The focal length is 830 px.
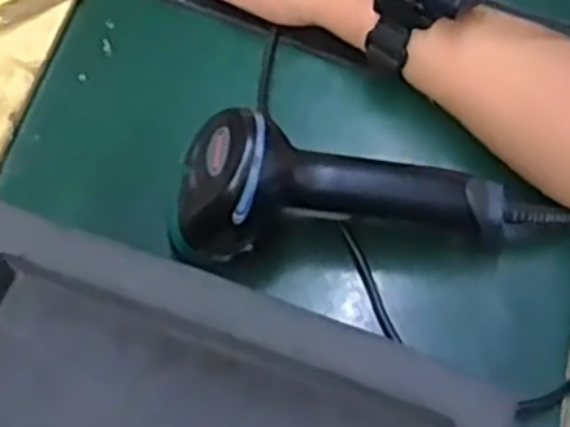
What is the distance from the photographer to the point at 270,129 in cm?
41.3

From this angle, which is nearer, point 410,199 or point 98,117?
point 410,199

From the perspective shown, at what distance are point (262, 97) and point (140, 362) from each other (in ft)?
0.70

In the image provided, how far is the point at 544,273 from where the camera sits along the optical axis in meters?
0.44

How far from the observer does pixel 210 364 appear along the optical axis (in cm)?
32.6

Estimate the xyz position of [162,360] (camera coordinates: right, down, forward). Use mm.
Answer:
(-47, 57, 329)

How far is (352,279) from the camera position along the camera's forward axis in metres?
0.46

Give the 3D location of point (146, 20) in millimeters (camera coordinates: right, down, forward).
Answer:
(-86, -121, 527)

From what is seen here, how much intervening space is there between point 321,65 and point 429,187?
0.13m

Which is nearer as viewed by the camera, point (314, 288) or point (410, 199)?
point (410, 199)

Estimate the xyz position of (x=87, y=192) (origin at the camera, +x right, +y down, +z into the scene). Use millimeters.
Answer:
(-109, -12, 475)

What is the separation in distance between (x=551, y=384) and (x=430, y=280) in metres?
0.08

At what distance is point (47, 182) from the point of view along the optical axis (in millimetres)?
477

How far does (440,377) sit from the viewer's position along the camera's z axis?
301 millimetres

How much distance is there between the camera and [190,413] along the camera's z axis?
1.052 feet

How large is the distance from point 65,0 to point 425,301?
0.937 ft

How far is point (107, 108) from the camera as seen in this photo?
503mm

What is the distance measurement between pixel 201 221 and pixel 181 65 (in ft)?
0.42

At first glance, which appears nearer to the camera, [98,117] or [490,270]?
[490,270]

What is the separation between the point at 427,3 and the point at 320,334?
0.696ft

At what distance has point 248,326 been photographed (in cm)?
30.8
